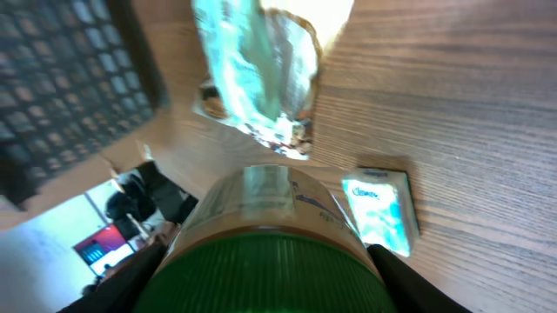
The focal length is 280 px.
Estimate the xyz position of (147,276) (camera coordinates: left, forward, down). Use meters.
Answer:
(0.034, 0.074, 0.032)

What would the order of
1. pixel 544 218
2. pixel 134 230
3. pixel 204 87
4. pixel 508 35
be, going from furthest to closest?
1. pixel 134 230
2. pixel 204 87
3. pixel 544 218
4. pixel 508 35

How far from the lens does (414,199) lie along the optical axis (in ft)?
0.805

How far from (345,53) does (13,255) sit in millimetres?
4513

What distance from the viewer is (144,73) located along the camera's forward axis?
484 mm

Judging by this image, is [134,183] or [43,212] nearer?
[43,212]

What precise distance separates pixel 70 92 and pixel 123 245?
2.777 metres

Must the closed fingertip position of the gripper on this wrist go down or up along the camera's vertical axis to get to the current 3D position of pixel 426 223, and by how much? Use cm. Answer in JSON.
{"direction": "down", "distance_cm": 2.6}

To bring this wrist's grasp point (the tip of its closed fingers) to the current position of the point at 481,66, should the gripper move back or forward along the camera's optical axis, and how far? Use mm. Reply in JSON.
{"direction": "forward", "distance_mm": 68}

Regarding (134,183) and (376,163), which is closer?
(376,163)

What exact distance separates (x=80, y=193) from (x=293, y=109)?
0.785 metres

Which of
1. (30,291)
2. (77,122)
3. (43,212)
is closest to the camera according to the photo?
(77,122)

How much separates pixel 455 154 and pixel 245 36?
0.577 ft

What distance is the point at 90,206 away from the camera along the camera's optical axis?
3842mm

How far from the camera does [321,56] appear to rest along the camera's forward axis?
0.229 meters

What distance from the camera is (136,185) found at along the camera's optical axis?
12.699ft

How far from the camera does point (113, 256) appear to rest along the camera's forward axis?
265.1 cm

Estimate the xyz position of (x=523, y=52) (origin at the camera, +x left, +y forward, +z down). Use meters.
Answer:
(-0.130, 0.147, -0.054)

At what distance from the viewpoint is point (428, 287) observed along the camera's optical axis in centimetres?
6.5

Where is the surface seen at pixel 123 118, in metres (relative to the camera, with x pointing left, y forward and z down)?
(0.258, 0.473, -0.062)

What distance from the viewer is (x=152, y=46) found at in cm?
47.3

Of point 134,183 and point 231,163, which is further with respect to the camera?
point 134,183

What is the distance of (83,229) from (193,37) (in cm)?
428.6

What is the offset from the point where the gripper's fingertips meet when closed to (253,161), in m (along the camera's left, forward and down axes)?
(0.033, 0.328, -0.026)

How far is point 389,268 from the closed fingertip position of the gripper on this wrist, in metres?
0.036

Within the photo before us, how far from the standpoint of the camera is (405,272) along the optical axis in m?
0.072

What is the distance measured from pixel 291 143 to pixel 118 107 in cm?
33.2
